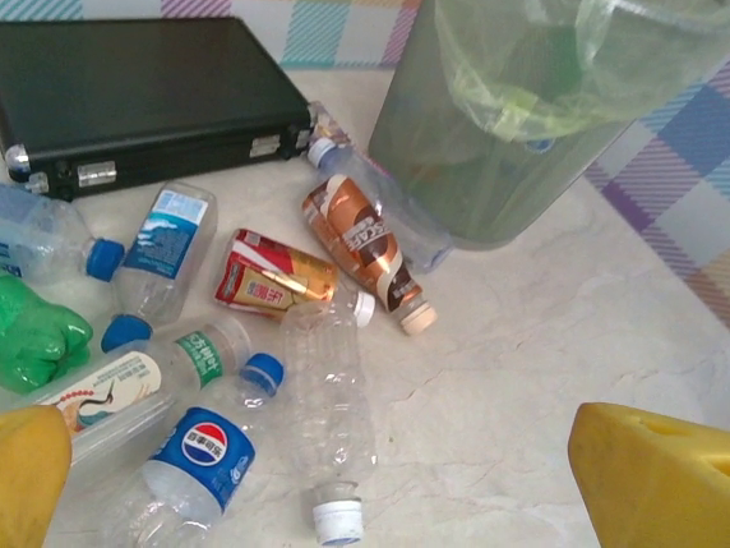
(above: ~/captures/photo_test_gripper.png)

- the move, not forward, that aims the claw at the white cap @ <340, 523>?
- Right by 15 millimeters and down by 214 millimeters
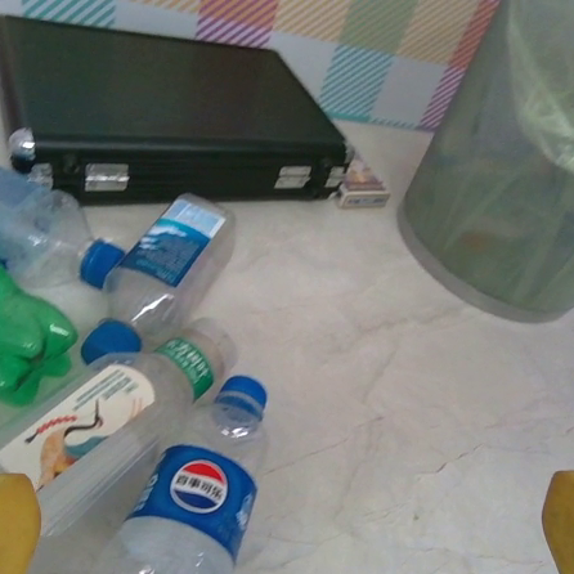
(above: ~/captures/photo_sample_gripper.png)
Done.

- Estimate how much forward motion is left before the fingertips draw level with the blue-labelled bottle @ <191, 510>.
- 97 millimeters
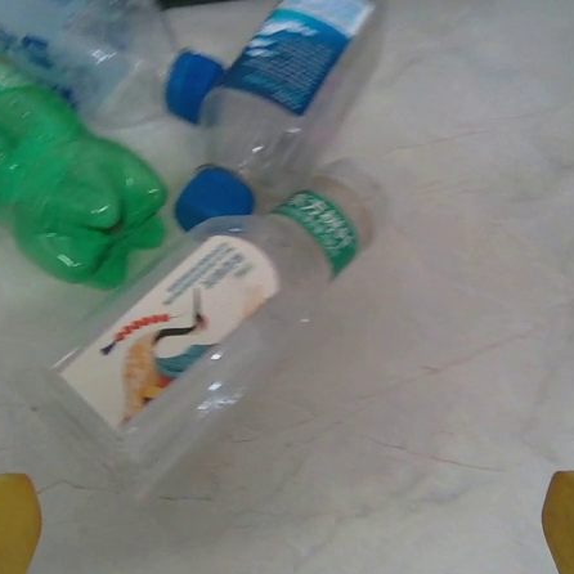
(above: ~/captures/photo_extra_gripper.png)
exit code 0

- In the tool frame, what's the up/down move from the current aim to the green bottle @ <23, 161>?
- Up by 40 millimeters
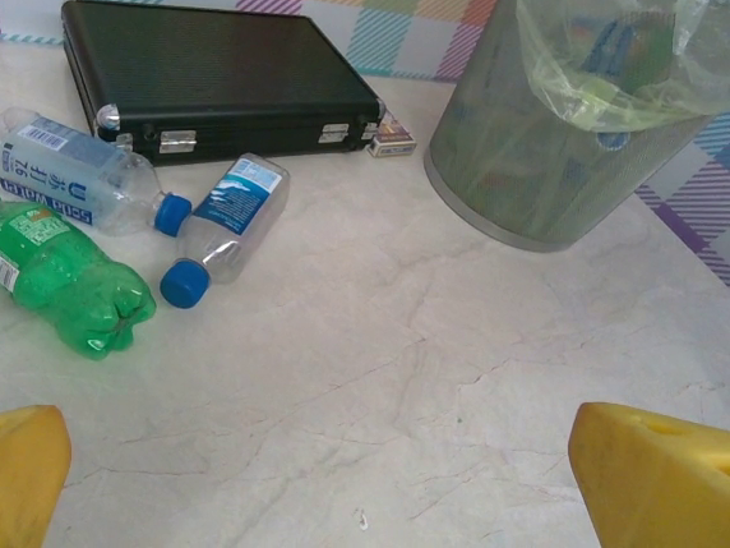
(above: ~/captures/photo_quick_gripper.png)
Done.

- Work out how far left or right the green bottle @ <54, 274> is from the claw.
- Left by 161 millimeters
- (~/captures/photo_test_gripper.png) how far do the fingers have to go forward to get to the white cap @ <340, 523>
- 130 millimeters
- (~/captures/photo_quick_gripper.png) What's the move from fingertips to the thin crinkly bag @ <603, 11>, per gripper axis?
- Right by 216 millimeters, up by 65 millimeters and forward by 341 millimeters
